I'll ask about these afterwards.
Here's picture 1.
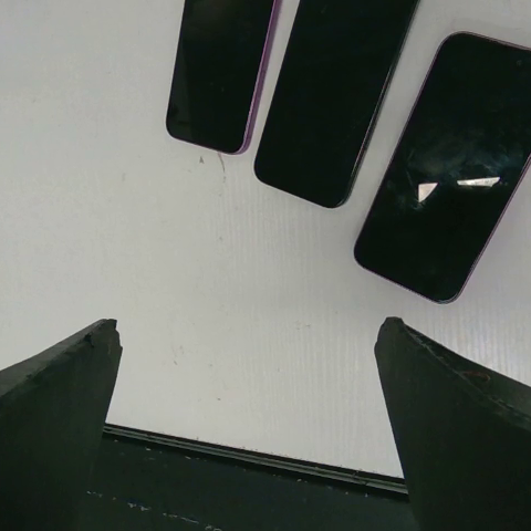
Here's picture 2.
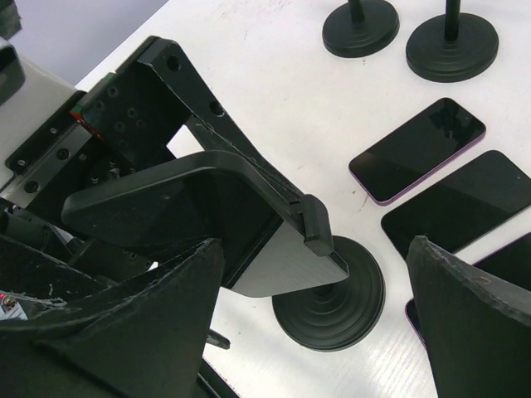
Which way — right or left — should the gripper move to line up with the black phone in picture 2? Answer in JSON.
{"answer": "right"}
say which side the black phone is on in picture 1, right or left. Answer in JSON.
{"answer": "right"}
